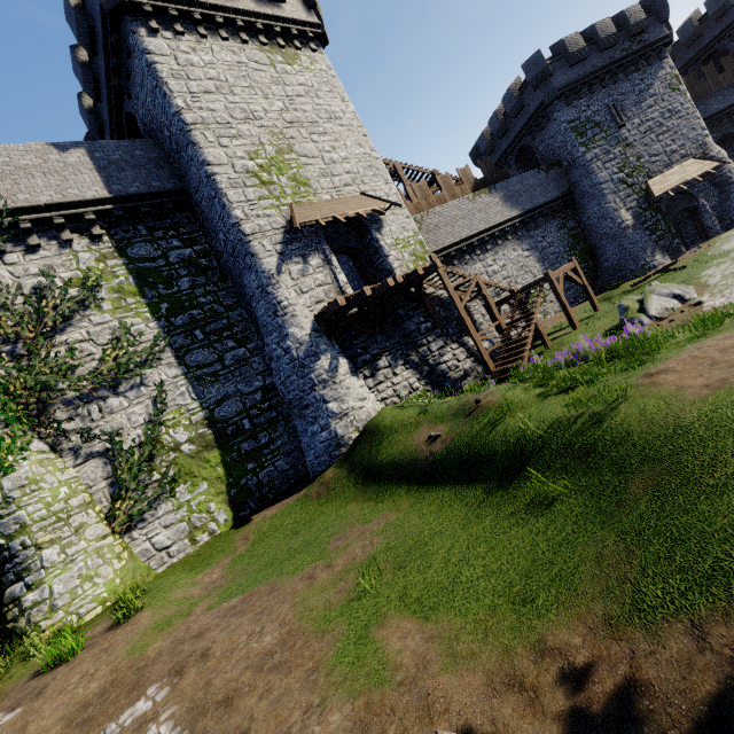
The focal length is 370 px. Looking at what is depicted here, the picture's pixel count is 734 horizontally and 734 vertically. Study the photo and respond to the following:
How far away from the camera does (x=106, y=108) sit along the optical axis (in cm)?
1848

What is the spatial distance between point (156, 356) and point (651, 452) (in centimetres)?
1557

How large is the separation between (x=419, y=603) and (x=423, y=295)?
1482cm

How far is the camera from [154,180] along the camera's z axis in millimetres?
15797

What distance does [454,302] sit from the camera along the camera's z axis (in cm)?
1709

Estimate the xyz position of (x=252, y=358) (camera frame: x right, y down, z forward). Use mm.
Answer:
(-5130, -387, 16500)

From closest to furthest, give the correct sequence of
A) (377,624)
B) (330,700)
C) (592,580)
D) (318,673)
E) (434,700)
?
(434,700) < (592,580) < (330,700) < (318,673) < (377,624)

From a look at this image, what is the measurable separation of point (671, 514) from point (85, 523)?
14.7 metres

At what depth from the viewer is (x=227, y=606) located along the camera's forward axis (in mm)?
8664

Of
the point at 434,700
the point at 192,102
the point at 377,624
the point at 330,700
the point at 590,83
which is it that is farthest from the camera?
the point at 590,83

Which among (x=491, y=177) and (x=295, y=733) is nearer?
(x=295, y=733)

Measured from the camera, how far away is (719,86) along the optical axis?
97.8 feet

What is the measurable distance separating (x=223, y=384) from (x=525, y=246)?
22331mm

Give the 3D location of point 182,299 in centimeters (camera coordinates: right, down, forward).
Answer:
(-782, -285, 1559)

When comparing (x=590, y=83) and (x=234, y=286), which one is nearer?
(x=234, y=286)

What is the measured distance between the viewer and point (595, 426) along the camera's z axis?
6.61 metres

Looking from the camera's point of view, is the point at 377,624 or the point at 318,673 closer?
the point at 318,673

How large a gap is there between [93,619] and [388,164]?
1067 inches

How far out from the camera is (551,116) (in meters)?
26.6

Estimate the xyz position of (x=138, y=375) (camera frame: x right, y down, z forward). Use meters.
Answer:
(-8.56, 0.32, 13.73)

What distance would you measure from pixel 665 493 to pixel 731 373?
2703 millimetres

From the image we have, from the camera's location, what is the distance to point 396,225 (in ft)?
63.1

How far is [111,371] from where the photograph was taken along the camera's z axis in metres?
13.6
